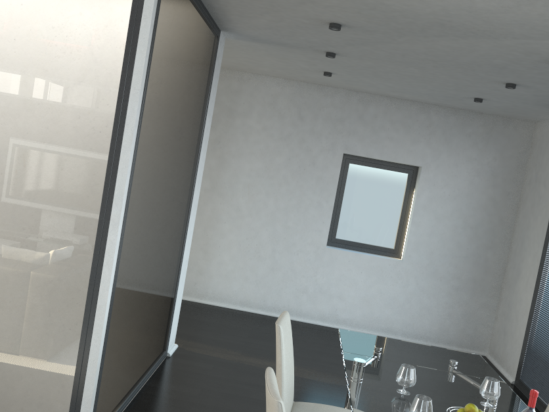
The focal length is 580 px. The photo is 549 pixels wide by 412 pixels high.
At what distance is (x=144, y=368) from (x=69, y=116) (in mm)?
1987

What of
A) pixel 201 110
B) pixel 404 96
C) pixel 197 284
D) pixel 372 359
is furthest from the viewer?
pixel 197 284

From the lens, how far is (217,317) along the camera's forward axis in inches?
249

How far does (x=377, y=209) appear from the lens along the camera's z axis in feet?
22.4

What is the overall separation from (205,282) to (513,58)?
4.22 meters

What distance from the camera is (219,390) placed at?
4331mm

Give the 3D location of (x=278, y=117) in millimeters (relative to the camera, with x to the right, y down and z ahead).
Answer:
(42, -1000, 6636)

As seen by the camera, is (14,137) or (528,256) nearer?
(14,137)

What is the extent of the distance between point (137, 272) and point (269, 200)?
130 inches

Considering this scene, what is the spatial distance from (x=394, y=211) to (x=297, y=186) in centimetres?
120

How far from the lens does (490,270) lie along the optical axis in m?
6.58

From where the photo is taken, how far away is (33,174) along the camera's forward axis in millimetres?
3008

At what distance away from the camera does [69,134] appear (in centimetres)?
298

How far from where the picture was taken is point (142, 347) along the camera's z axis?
3971 millimetres

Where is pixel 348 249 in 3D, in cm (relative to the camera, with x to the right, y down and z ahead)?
(87, 51, 687)

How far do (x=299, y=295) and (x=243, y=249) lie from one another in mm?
832

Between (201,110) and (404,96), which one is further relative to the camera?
(404,96)

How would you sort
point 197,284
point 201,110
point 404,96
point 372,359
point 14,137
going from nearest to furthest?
point 14,137 → point 372,359 → point 201,110 → point 404,96 → point 197,284

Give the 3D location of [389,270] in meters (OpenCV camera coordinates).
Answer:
(1.32, 0.74, 6.65)

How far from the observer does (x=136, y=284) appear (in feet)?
11.6

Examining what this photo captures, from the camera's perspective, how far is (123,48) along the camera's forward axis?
294 centimetres

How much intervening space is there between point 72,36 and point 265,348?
3501mm

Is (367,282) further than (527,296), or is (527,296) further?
(367,282)
